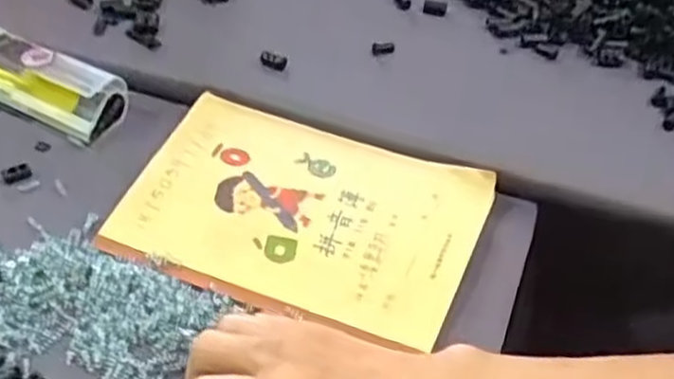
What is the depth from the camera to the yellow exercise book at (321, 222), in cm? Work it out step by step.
Opposite edges: (136, 177), (466, 270)
True size across the view ~ 20.8 cm
Size in the image = sqrt((466 - 136)**2 + (270 - 177)**2) = 343 px
Focal length ~ 760 px
Depth = focal length * true size / size in the image = 760 * 20.8 / 343 = 46.1 cm
